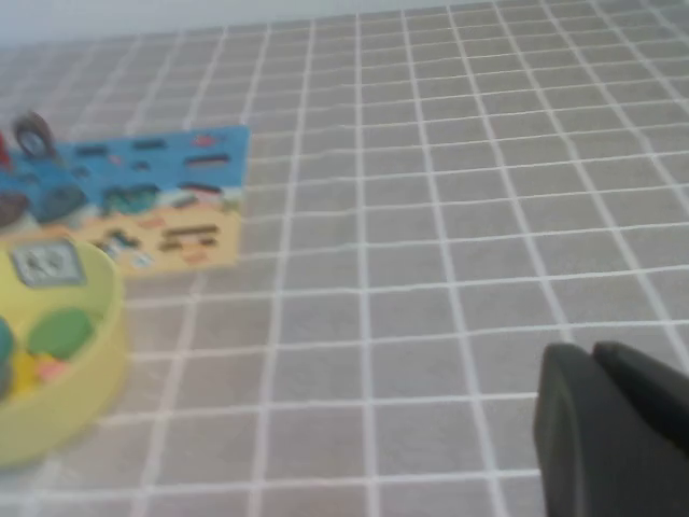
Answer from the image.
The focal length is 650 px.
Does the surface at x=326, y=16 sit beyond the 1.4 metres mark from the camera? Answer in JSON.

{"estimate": false}

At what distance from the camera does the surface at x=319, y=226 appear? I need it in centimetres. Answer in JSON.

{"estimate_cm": 40.5}

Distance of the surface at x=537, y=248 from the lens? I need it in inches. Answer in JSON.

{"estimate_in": 14.3}

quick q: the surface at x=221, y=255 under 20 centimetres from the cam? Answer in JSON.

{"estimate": false}

